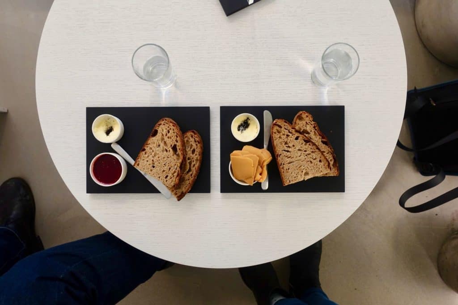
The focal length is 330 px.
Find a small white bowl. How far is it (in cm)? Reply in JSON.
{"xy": [122, 170], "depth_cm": 72.4}
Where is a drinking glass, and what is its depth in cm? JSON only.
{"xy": [336, 65], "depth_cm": 75.3}
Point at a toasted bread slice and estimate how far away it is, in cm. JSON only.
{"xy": [163, 153], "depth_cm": 72.5}
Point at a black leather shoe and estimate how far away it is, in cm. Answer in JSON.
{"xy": [305, 269], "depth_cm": 111.0}
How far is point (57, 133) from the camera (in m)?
0.74
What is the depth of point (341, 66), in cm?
74.7
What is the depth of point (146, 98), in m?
0.75
